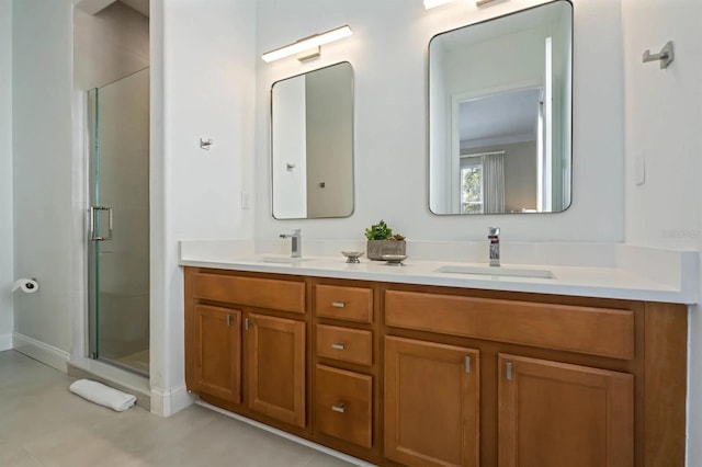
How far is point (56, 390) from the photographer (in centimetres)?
219

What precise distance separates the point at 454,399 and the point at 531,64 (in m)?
1.52

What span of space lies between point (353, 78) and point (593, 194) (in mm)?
1397

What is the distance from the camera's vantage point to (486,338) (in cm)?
117

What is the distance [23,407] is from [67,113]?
73.8 inches

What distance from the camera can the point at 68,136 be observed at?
2455 mm

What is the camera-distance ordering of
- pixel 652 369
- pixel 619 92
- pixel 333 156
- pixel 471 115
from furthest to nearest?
pixel 333 156 → pixel 471 115 → pixel 619 92 → pixel 652 369

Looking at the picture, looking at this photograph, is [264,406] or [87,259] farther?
[87,259]

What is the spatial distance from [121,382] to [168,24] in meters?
2.07

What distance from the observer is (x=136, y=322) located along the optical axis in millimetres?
2551

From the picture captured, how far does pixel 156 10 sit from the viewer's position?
192cm

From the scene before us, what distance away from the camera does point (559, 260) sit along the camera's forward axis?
1.57 meters

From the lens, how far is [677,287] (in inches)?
36.9

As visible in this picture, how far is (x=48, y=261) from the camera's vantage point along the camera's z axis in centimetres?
263

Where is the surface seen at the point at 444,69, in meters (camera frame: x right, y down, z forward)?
(0.49, -0.85, 1.83)

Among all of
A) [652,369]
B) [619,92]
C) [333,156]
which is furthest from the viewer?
[333,156]

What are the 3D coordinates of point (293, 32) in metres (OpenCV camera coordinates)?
(-0.38, -1.31, 2.31)

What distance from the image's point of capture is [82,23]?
2.47m

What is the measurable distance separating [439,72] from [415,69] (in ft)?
0.45

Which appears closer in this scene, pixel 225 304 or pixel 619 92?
pixel 619 92

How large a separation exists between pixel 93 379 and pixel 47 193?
1.43 meters

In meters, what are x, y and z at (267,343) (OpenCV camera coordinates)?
(-0.40, 0.52, 1.67)
